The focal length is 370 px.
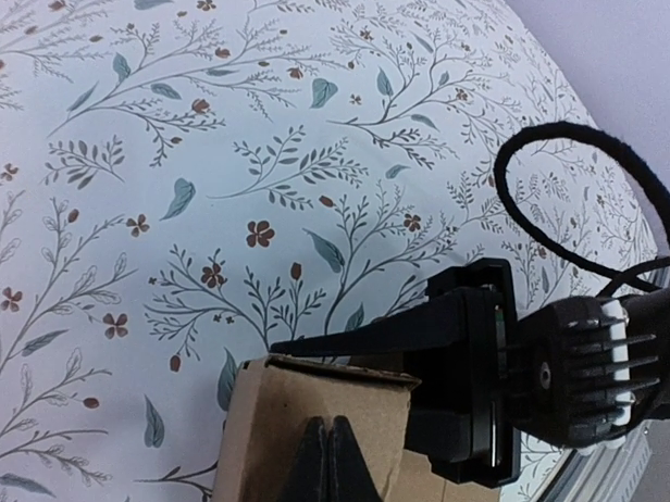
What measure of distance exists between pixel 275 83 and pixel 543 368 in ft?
0.78

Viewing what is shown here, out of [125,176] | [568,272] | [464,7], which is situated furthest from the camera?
[464,7]

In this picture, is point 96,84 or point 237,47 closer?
point 96,84

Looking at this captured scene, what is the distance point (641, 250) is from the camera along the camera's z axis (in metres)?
0.40

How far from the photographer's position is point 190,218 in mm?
193

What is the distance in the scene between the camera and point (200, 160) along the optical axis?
204 millimetres

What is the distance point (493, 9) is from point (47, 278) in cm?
60.8

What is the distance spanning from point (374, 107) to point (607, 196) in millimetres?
353

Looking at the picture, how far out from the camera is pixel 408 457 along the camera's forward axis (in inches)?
7.74

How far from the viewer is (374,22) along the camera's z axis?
0.31 m

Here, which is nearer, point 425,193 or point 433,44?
point 425,193

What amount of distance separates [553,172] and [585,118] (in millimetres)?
202

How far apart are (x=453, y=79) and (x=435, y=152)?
10.5 cm

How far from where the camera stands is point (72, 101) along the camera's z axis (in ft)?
0.59

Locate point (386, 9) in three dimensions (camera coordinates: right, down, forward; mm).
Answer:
(54, -248, 323)

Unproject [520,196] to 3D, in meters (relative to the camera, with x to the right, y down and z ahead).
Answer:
(0.170, -0.049, 0.308)

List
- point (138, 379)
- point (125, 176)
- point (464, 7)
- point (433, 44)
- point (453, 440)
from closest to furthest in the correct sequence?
point (453, 440)
point (138, 379)
point (125, 176)
point (433, 44)
point (464, 7)

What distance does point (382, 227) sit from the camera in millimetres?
238

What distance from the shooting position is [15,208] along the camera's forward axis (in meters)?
0.15

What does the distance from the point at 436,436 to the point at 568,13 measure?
65.3 cm

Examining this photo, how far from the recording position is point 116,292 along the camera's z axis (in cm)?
16.6

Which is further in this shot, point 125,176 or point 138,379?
point 125,176

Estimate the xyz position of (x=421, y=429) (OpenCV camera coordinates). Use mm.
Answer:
(33, 68, 127)
